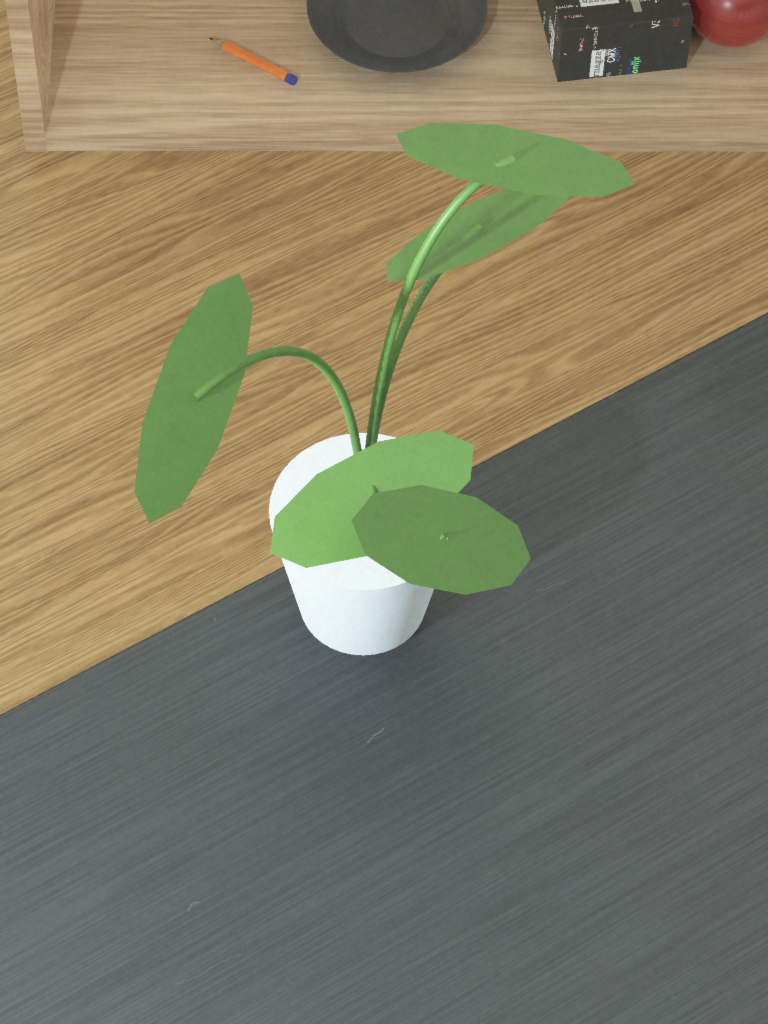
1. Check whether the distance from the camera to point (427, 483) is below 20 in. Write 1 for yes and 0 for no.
0
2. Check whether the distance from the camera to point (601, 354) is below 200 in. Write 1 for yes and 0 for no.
1
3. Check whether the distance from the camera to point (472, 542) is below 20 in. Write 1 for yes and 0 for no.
0
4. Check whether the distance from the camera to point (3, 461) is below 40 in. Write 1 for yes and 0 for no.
0
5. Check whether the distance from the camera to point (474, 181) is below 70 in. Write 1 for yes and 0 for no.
1
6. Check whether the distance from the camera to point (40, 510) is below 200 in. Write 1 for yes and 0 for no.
1
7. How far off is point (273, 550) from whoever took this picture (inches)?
approximately 45.5 in
